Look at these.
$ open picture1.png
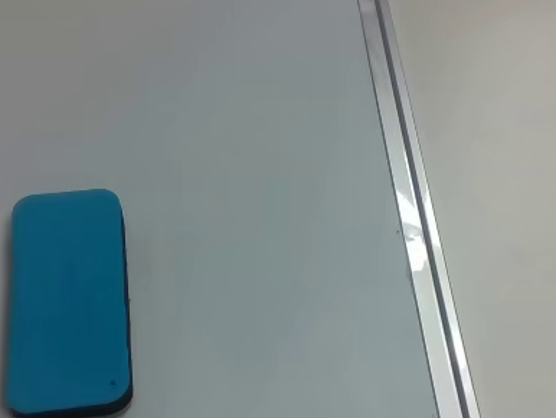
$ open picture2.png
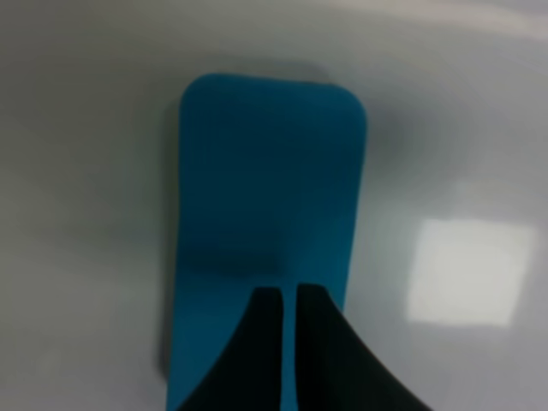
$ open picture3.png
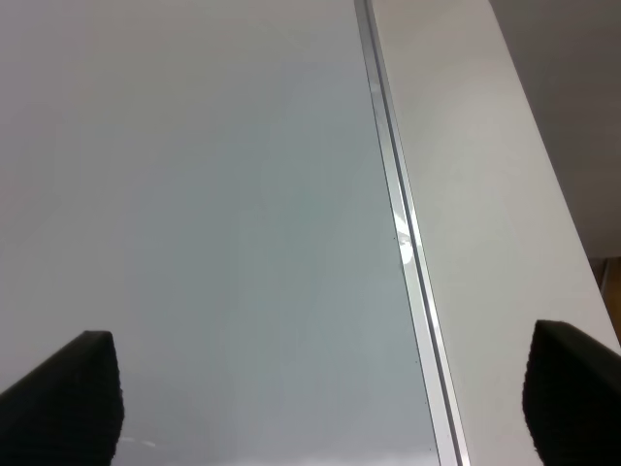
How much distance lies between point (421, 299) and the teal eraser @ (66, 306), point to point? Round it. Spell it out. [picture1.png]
sixteen centimetres
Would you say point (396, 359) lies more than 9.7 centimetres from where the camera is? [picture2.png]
yes
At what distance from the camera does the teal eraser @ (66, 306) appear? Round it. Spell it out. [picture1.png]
thirty-eight centimetres
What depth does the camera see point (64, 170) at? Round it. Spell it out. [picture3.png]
forty-two centimetres
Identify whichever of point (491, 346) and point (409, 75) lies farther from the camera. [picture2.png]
point (409, 75)
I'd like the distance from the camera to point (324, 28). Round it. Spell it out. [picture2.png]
fifteen centimetres
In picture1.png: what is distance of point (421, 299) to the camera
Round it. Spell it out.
forty-two centimetres
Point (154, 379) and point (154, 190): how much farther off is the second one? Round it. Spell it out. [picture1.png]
six centimetres
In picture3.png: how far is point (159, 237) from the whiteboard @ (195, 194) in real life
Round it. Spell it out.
four centimetres
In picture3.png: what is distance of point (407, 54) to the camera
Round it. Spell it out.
fifty-nine centimetres
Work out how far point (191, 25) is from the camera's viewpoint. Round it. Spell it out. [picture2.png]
fifteen centimetres
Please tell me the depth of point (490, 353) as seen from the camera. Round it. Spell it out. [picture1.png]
forty-one centimetres
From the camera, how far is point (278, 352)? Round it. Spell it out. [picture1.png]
thirty-nine centimetres
